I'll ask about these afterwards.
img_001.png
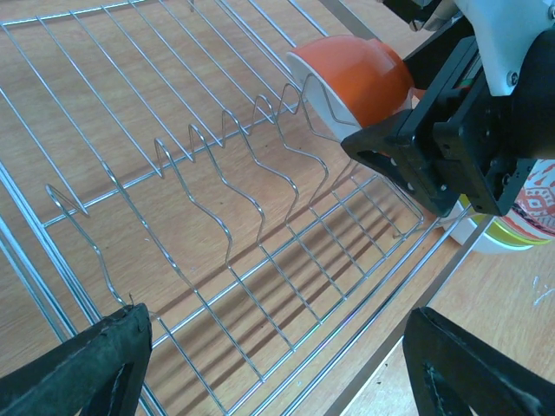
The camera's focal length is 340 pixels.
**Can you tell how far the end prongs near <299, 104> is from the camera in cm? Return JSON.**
{"result_cm": 38.7}

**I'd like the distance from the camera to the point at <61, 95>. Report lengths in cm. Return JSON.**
{"result_cm": 30.5}

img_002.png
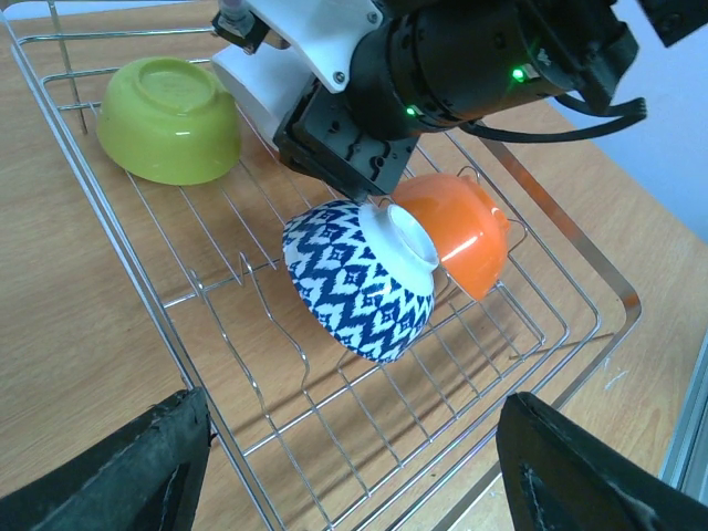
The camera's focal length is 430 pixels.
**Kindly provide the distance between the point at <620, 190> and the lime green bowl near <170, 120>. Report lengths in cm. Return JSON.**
{"result_cm": 62.4}

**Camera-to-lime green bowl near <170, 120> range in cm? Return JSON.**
{"result_cm": 31.3}

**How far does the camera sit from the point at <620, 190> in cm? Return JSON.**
{"result_cm": 63.7}

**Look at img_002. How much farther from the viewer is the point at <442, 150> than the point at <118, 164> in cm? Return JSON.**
{"result_cm": 16.8}

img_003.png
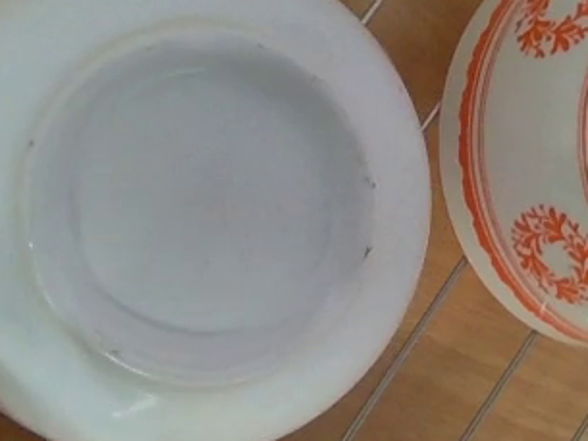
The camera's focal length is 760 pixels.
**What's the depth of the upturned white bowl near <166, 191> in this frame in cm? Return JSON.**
{"result_cm": 12.3}

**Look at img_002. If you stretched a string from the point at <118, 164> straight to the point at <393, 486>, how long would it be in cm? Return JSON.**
{"result_cm": 33.3}

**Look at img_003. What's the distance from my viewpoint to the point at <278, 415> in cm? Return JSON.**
{"result_cm": 14.1}

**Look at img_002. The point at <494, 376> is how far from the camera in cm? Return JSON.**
{"result_cm": 38.0}

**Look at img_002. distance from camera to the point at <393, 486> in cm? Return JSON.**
{"result_cm": 30.2}

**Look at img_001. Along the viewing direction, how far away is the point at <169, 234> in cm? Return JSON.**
{"result_cm": 27.7}

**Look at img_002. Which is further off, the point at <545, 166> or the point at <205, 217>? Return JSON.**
{"result": "point at <545, 166>"}

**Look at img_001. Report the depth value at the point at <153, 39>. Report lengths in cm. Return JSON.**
{"result_cm": 37.0}

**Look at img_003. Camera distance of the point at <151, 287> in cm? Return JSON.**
{"result_cm": 12.3}

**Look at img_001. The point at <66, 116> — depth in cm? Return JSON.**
{"result_cm": 29.7}

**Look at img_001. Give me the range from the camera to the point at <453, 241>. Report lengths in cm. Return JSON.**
{"result_cm": 36.4}

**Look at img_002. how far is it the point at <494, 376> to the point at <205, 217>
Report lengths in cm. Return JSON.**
{"result_cm": 28.4}

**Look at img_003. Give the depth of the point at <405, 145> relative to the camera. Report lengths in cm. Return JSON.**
{"result_cm": 14.3}

